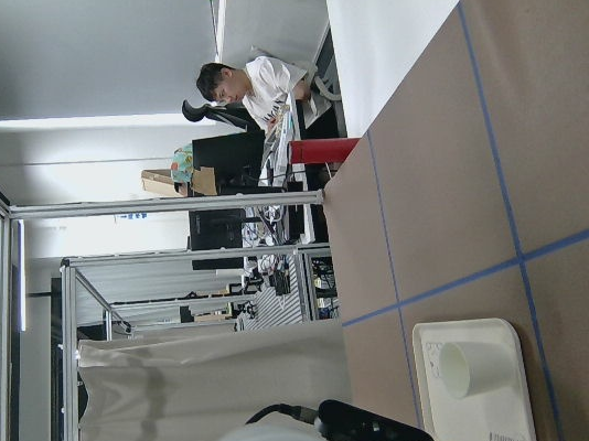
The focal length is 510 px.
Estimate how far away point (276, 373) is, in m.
1.964
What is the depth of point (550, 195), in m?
0.612
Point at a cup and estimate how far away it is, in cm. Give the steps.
Position in the image: (474, 367)
Endpoints: (478, 342), (478, 394)
Span in pixels = 394 - 342 = 52 px
Real span ≈ 7.2 cm
Distance from the camera = focal length × real span / span in pixels = 510 × 7.2 / 52 = 70.6 cm
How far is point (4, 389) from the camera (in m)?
1.321
